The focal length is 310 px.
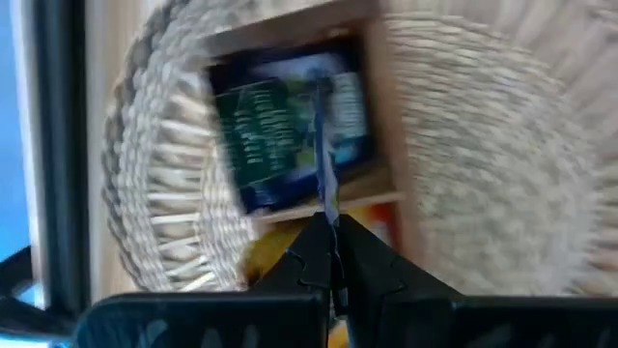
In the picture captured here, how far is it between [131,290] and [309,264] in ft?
0.728

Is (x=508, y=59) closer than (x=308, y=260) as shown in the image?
No

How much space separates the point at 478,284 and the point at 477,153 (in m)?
0.093

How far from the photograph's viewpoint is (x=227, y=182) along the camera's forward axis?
0.202 meters

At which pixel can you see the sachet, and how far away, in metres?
(329, 215), 0.103 metres

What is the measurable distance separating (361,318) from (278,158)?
0.085 m

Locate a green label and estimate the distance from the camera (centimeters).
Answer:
[275, 130], 14.0 centimeters

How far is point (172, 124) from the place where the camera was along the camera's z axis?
192 mm

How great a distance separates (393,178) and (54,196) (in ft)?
0.695

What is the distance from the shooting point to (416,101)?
0.180m

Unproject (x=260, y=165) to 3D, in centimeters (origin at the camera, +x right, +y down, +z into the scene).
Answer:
(-2.3, -0.5, 14.1)

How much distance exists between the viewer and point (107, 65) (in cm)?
18.5

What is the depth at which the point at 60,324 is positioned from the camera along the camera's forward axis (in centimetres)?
22.4

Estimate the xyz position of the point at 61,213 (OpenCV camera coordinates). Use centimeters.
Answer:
(-16.4, 2.4, 20.3)

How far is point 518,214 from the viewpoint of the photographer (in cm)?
19.6

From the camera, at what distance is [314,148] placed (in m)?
0.145

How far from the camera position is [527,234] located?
0.199m

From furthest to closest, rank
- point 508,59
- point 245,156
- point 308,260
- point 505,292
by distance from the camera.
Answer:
1. point 505,292
2. point 508,59
3. point 245,156
4. point 308,260

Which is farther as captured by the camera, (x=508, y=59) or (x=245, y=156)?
(x=508, y=59)
